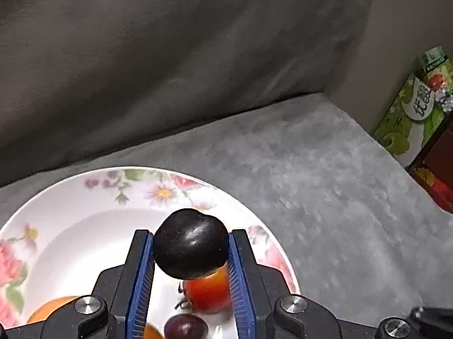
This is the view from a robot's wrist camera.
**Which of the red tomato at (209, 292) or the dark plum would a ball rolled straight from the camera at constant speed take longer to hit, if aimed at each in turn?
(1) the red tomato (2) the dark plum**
(1)

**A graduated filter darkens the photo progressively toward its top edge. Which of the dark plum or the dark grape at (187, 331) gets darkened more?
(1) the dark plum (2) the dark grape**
(1)

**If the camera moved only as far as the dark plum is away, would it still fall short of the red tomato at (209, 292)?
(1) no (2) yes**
(2)

